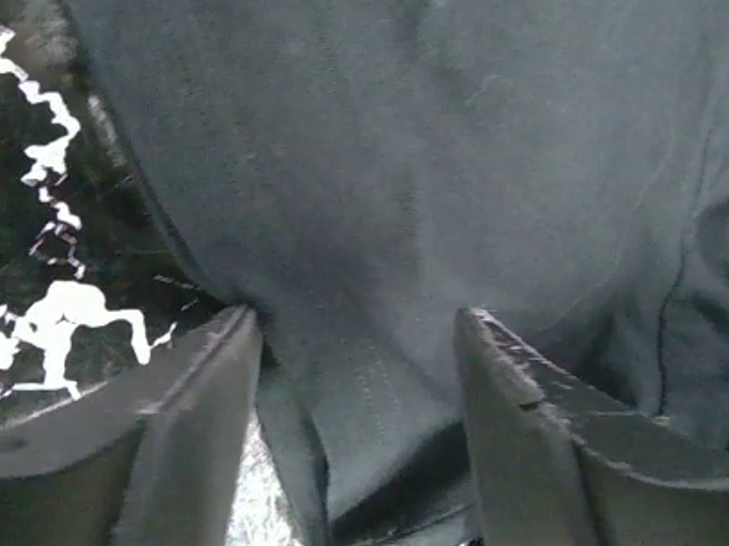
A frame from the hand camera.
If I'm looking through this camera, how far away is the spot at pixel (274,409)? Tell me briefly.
That's 16.1 cm.
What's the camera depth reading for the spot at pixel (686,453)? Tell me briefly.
Approximately 7.0 cm.
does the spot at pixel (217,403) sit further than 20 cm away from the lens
No.
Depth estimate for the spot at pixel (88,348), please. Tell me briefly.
I'd say 13.7 cm.
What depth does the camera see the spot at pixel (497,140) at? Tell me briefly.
16.6 cm from the camera.
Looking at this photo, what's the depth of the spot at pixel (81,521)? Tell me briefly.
About 6.4 cm.
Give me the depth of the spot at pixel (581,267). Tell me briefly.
About 19.8 cm from the camera.
